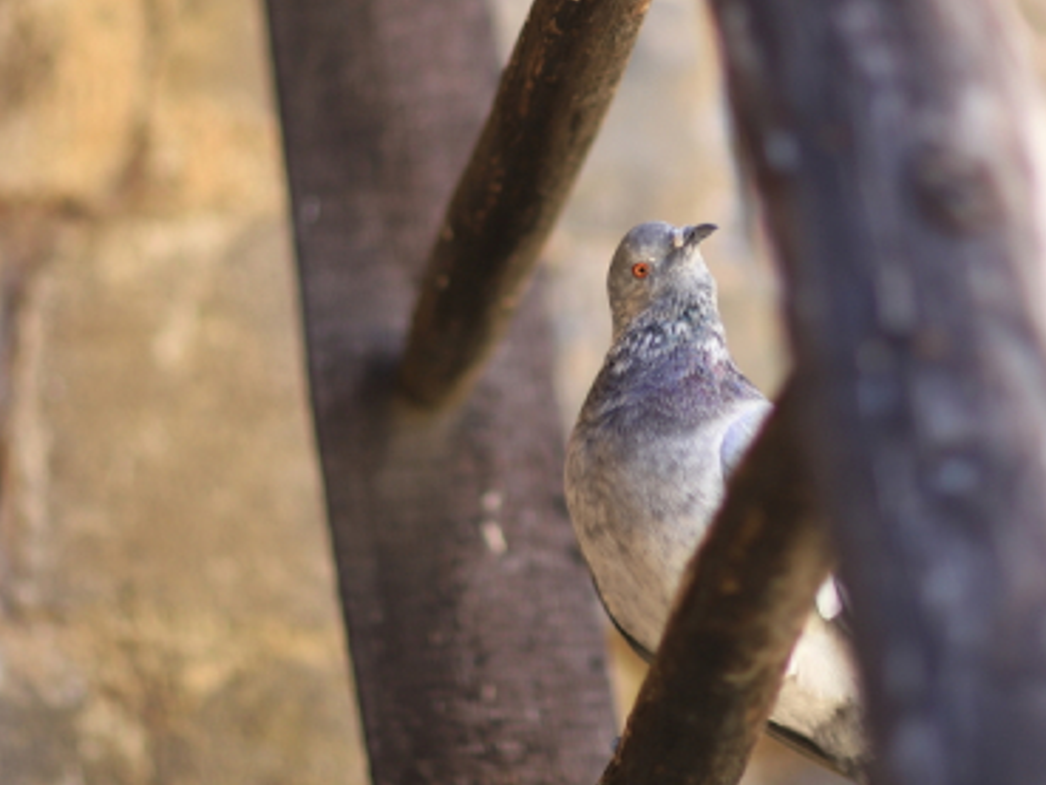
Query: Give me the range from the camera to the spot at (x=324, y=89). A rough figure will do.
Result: 1.4 metres.
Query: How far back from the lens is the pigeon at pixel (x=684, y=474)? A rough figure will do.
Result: 1.2 metres.
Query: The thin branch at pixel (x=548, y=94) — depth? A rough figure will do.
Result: 1.2 metres.
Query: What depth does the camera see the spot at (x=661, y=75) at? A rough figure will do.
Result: 1.7 metres.
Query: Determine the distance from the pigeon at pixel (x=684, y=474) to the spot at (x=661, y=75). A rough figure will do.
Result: 0.5 metres.
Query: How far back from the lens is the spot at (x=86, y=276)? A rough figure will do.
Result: 1.6 metres.
